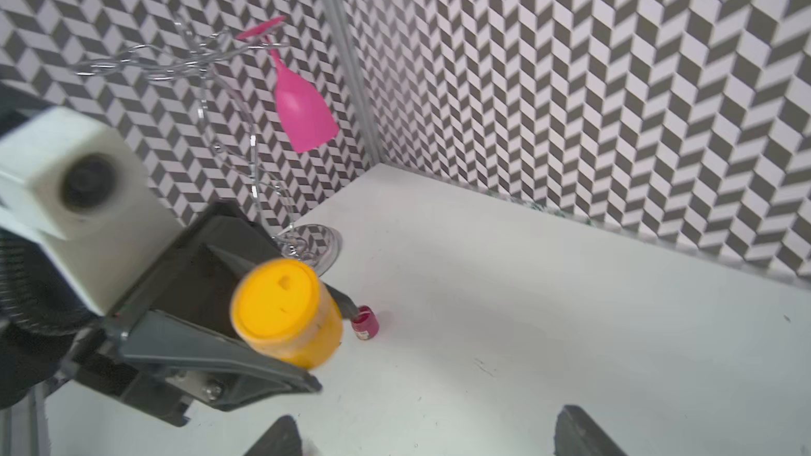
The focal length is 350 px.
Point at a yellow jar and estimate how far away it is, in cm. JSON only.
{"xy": [285, 311], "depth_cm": 12.6}
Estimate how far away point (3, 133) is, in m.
0.11
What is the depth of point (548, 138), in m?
0.53
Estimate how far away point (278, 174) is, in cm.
74.3
